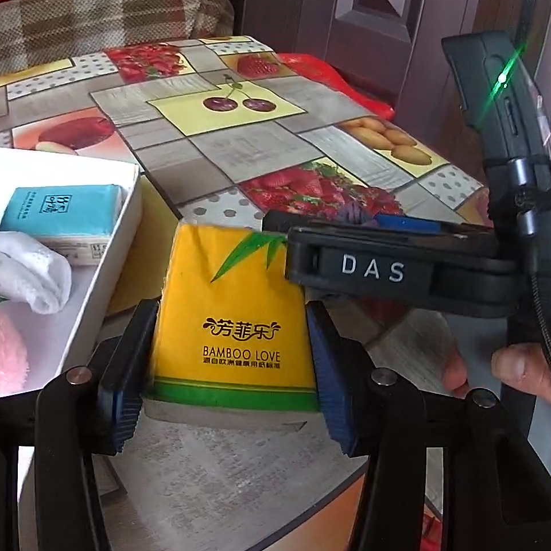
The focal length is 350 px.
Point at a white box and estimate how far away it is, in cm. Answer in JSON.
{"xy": [113, 252], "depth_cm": 16.8}
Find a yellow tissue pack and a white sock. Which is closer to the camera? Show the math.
Yellow tissue pack: at (234, 315), depth: about 10.5 cm
White sock: at (16, 263), depth: about 14.2 cm
Depths: 10.5 < 14.2
Answer: yellow tissue pack
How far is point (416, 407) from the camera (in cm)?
6.3
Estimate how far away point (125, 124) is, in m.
0.33
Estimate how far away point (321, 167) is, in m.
0.30
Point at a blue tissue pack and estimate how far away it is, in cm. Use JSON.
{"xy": [62, 217], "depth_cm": 18.2}
